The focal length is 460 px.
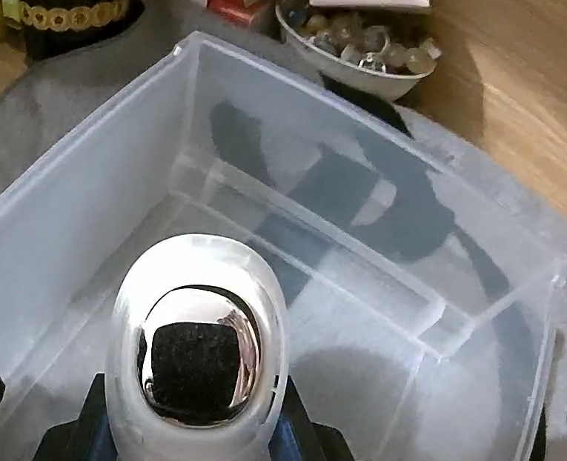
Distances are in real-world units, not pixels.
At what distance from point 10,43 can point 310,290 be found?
0.882 feet

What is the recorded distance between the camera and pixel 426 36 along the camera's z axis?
0.931ft

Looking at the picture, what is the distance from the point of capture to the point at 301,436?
3.50 inches

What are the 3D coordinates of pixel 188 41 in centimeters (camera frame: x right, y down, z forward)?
(-3.2, -7.1, 15.7)

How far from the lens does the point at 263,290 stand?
0.103 m

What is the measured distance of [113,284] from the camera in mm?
174

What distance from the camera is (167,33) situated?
250 millimetres

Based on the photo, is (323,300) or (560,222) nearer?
(323,300)

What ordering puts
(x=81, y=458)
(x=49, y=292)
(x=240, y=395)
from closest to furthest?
(x=81, y=458) < (x=240, y=395) < (x=49, y=292)

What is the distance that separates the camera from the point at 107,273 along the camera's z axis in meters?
0.175

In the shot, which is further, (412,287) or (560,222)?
(560,222)

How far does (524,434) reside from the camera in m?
0.106

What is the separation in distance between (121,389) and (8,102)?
19.5cm

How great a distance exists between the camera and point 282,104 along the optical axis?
0.163 metres

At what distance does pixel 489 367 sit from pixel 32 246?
0.653 feet

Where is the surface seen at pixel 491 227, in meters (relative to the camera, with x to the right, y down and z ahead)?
(0.076, -0.003, 0.153)

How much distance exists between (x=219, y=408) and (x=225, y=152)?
126mm

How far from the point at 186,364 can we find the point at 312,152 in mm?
104

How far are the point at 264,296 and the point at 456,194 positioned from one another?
87 millimetres

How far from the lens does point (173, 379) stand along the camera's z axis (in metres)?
0.091

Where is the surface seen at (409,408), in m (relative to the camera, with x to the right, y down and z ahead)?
(0.056, 0.072, 0.179)

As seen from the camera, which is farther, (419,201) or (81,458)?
(419,201)

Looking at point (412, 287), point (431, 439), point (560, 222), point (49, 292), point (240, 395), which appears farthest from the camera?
point (560, 222)
